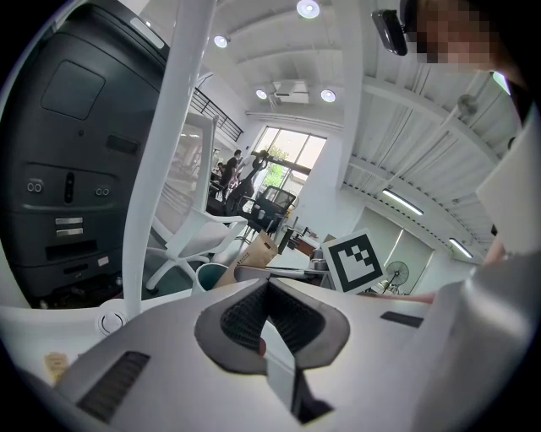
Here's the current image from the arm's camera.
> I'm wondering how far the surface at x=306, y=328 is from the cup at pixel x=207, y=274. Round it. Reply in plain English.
Close to 19 cm.
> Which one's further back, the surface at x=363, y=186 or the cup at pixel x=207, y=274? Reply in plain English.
The surface at x=363, y=186.
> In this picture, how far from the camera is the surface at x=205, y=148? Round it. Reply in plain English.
It's roughly 35 cm from the lens.
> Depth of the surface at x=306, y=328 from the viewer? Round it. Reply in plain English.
6 cm.
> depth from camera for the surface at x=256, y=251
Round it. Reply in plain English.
I'd estimate 19 cm.
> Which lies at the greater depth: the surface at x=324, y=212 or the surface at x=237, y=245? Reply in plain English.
The surface at x=324, y=212 is further away.
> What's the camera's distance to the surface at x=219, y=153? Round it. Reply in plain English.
I'd estimate 563 cm.
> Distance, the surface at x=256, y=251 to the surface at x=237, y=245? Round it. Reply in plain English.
Just about 165 cm.
